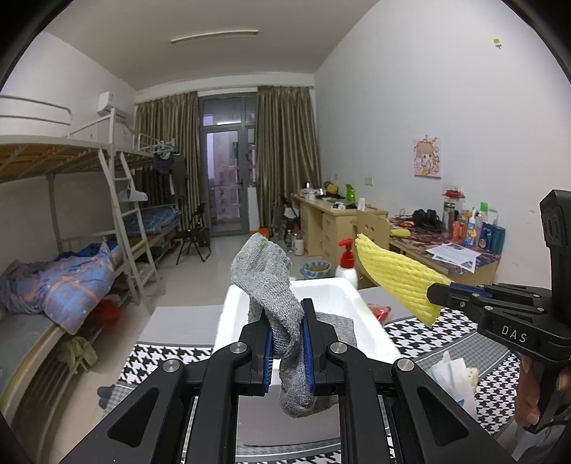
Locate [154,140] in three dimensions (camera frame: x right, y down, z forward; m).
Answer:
(-2.051, -1.675, 2.646)

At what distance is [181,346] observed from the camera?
1.215 feet

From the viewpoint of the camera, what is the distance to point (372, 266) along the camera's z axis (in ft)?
0.68

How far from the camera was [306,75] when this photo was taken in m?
3.07

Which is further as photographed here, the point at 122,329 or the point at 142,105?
the point at 142,105

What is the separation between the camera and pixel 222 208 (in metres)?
3.71

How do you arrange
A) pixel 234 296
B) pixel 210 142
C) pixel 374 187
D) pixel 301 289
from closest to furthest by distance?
pixel 234 296 < pixel 301 289 < pixel 374 187 < pixel 210 142

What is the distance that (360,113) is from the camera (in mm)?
2029

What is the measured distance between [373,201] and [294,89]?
2.61 meters

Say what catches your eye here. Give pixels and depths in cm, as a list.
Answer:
- grey sock (282, 311): 9.8 cm
- white foam box (360, 303): 24.7 cm

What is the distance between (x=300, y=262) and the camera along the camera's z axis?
2.59m

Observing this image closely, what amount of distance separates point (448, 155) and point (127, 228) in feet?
11.47

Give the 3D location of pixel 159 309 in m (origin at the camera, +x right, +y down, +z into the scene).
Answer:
(-0.330, 0.157, 0.483)

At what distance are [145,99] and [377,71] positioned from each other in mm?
3720

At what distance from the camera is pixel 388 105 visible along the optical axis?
60.05 inches

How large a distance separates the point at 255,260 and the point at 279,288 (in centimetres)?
3.1

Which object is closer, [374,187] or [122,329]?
[122,329]

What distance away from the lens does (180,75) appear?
8.308 ft
